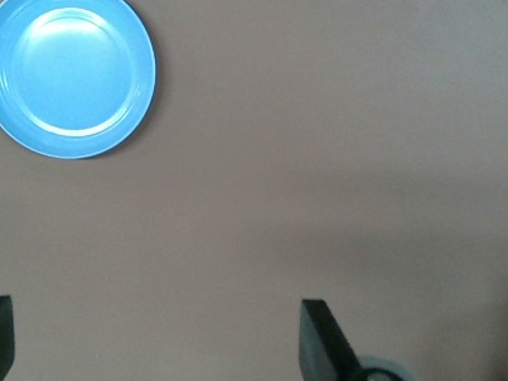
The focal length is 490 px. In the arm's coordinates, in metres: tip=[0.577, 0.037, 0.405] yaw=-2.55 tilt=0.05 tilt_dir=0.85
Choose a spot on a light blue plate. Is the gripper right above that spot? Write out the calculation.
Light blue plate: pixel (64, 67)
Going straight down, the gripper lands at: (196, 140)
Gap right in the picture ≈ -0.146 m
Gap up in the picture ≈ 0.085 m
Picture right, in the arm's axes = (cos(yaw), sin(yaw)) = (cos(-2.55), sin(-2.55)) = (-0.830, -0.558)
Picture up, in the arm's axes = (-sin(yaw), cos(yaw)) = (0.558, -0.830)
Move = gap right * picture right + gap up * picture up = -0.146 * (-0.830, -0.558) + 0.085 * (0.558, -0.830) = (0.169, 0.011) m
Target = tip + move = (0.577, 0.037) + (0.169, 0.011) = (0.746, 0.048) m
Length of the move = sqrt(0.169^2 + 0.011^2) = 0.169 m
Lined up (within 0.02 m)? 0.169 >= 0.02, so no
